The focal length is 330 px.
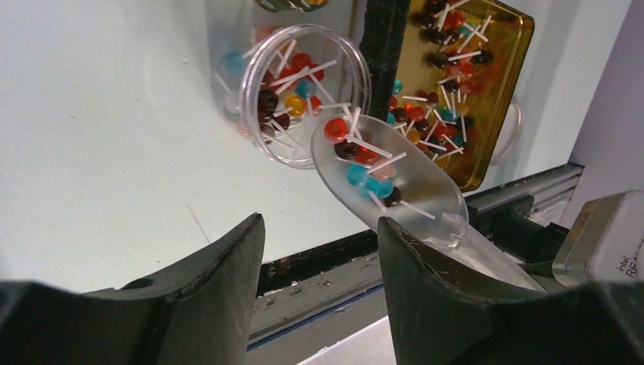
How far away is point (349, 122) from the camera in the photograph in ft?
0.627

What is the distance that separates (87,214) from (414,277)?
20.4 cm

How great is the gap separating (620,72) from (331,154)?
70.5 centimetres

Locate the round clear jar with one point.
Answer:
(241, 95)

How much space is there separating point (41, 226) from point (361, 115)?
19.9cm

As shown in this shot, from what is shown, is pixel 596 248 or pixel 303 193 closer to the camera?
pixel 596 248

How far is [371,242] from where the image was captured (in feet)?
1.242

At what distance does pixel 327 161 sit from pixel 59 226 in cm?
16.5

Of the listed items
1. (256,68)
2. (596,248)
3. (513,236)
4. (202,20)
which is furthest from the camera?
(513,236)

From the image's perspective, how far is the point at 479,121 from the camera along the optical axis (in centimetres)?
35.4

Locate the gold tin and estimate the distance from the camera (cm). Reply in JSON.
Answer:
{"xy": [494, 99], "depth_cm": 33.7}

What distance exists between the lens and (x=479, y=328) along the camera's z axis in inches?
2.07

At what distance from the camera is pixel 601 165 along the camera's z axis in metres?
0.656

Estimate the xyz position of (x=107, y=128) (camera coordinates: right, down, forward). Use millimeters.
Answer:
(-127, -32, 189)

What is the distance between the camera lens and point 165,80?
19.6 cm

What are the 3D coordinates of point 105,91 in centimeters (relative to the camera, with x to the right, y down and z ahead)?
(-12.3, -5.1, 18.1)

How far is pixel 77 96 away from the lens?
0.176m

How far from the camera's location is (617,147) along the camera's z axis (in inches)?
24.71

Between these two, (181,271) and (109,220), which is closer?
(181,271)
